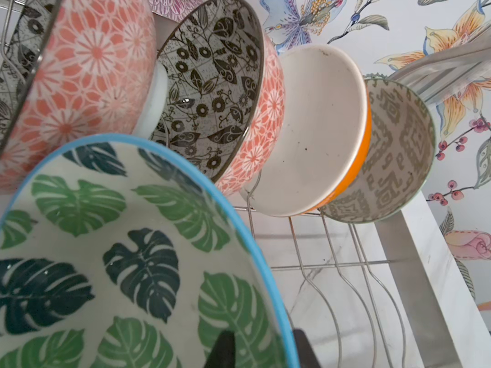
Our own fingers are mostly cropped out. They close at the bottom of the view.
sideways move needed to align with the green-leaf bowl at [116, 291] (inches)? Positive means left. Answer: 2.3
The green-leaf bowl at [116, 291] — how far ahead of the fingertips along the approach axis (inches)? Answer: 1.1
